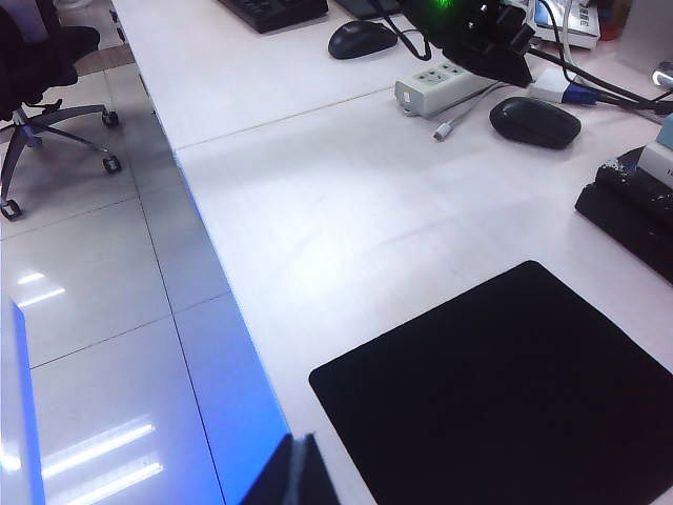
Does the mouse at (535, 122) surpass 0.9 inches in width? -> Yes
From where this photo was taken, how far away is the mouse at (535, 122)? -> 523 millimeters
